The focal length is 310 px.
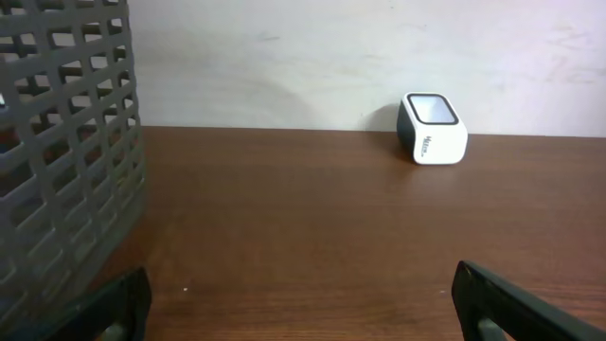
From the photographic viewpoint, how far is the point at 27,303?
0.679 ft

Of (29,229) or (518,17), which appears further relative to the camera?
(518,17)

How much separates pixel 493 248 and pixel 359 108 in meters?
0.360

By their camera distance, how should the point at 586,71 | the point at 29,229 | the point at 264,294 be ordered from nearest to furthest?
the point at 29,229
the point at 264,294
the point at 586,71

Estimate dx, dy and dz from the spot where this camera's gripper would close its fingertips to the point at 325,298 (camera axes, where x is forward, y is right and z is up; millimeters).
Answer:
(192, 20, -86)

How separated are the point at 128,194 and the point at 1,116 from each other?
18.0 centimetres

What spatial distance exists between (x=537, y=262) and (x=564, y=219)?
0.392 ft

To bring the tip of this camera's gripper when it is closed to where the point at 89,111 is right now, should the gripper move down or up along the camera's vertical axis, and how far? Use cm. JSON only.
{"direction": "up", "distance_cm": 8.1}

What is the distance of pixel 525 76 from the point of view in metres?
0.595

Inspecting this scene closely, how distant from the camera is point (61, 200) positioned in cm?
22.6

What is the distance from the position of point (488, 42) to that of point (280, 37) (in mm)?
383

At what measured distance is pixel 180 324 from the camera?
26.0 cm

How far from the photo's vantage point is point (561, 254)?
13.76 inches

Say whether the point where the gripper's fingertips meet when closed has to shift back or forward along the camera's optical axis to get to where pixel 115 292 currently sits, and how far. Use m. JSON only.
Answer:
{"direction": "back", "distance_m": 0.017}

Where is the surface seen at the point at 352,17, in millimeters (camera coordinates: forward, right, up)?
(539, 84, 271)

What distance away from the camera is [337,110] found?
0.621 metres

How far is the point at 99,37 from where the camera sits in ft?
0.831

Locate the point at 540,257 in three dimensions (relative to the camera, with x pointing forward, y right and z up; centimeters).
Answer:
(34.4, 26.6, -9.7)

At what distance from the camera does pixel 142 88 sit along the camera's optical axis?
1.948ft

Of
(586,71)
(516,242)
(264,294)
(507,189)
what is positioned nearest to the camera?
(264,294)

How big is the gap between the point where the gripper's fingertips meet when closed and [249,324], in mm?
199

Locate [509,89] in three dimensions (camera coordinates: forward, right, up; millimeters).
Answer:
(606, 409, 163)

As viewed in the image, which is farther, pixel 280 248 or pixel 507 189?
pixel 507 189

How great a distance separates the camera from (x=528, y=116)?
0.635m

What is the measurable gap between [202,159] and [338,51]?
12.29 inches

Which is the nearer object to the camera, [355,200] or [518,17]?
[355,200]

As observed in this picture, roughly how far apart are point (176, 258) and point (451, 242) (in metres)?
0.309
